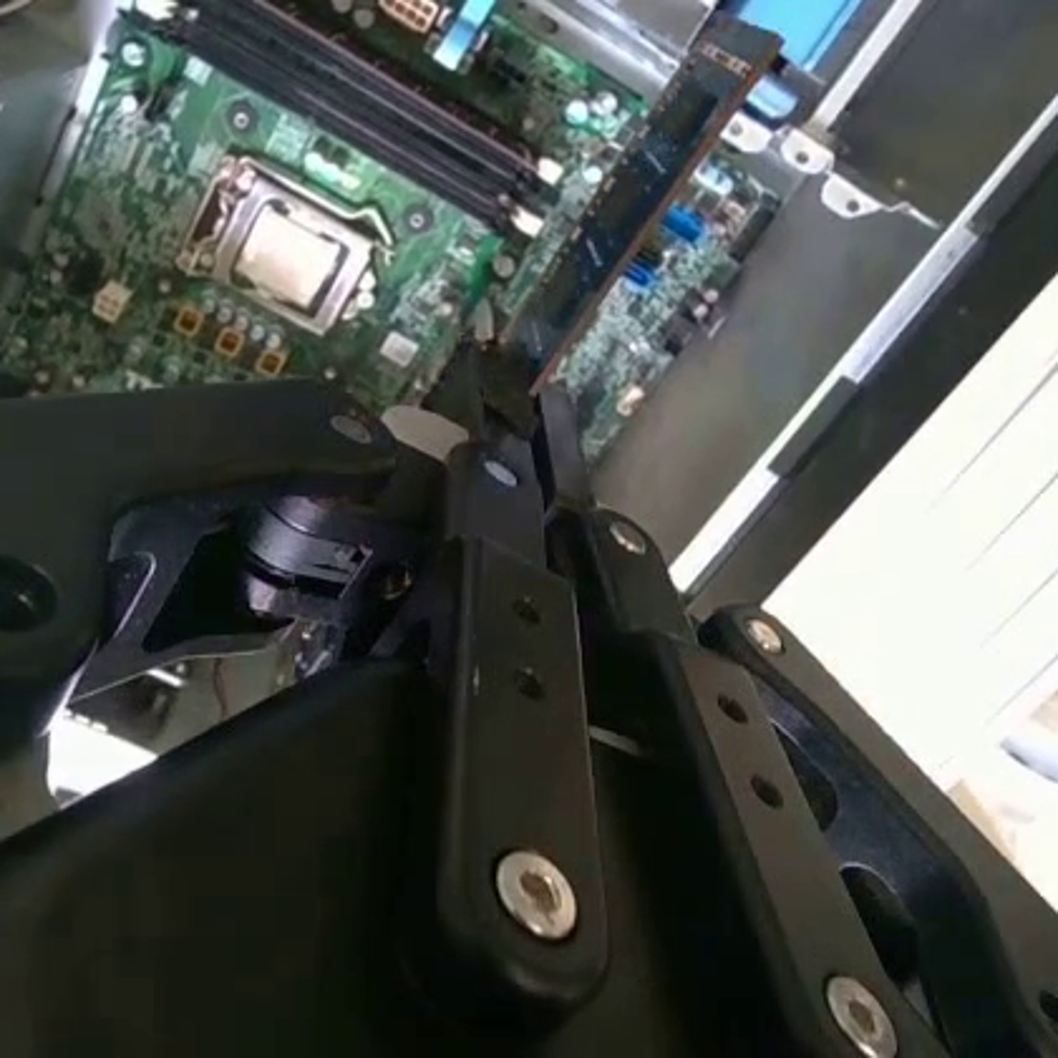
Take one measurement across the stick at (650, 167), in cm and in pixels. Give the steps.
True size ≈ 5.8 cm
Opposite edges: (521, 346), (753, 26)
Apparent size = √((753 - 521)² + (346 - 26)²) = 395 px
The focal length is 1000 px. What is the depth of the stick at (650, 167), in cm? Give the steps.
Distance = focal length · true size / apparent size = 1000 · 5.8 / 395 = 14.7 cm
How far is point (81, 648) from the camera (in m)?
0.07
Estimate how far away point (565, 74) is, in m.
0.36
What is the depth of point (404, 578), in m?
0.11
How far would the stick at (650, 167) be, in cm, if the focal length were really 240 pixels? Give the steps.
Distance = focal length · true size / apparent size = 240 · 5.8 / 395 = 3.5 cm
